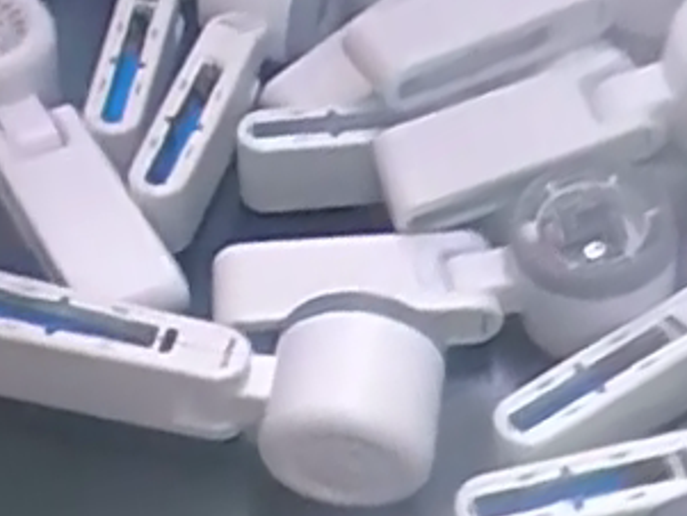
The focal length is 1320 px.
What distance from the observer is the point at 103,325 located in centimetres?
42.6

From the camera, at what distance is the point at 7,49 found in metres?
0.488

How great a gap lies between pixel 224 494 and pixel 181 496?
0.047ft

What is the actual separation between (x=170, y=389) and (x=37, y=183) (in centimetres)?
10.7

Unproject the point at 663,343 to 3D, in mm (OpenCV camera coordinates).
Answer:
(107, 29, 444)

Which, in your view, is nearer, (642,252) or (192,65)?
(642,252)

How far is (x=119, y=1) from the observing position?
1.629ft

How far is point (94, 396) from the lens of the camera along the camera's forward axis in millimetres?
438

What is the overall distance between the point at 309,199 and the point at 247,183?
2.5cm

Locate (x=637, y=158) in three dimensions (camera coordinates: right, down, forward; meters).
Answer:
(0.104, -0.035, 0.471)

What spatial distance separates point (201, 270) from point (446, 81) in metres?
0.115

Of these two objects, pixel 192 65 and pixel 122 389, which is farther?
pixel 192 65

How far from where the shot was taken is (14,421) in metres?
0.447

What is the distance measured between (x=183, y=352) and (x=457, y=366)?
111 millimetres

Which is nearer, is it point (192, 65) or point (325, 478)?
point (325, 478)

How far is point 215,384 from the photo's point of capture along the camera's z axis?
1.380 ft

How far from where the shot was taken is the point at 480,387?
47.9 centimetres

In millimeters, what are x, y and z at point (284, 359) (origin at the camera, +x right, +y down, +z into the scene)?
(-19, 33, 431)

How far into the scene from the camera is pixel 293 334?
17.01 inches

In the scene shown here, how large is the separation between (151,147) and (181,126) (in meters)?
0.021

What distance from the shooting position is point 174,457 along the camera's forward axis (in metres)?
0.446
